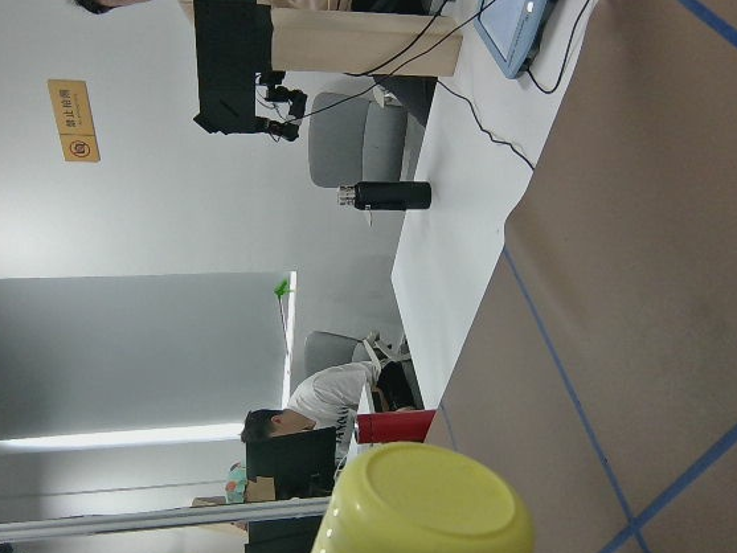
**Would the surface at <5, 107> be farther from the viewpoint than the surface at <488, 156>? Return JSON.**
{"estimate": true}

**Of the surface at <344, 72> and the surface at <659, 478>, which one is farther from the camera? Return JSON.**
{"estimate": "surface at <344, 72>"}

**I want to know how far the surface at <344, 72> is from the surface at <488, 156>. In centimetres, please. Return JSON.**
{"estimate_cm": 36.9}

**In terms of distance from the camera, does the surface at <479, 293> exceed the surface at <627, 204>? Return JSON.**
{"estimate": true}

